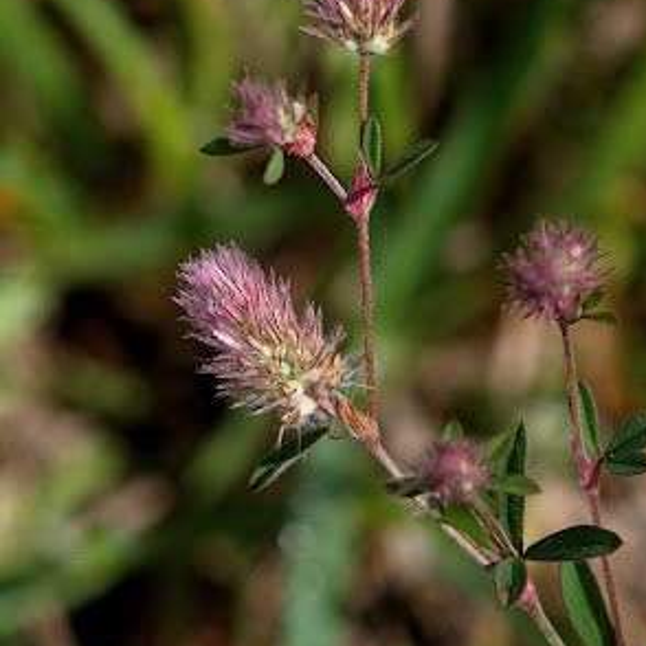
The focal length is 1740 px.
the fuzzy clover flower head at column 262, row 339, width
0.9 cm.
Work out how long the fuzzy clover flower head at column 262, row 339 is.
1.7 cm.
Give the 3D distance separating the fuzzy clover flower head at column 262, row 339 and the narrow green leaflet at column 592, row 620.
4.6 cm.
Tell which is farther away: the fuzzy clover flower head at column 262, row 339 or the narrow green leaflet at column 592, row 620.
The narrow green leaflet.
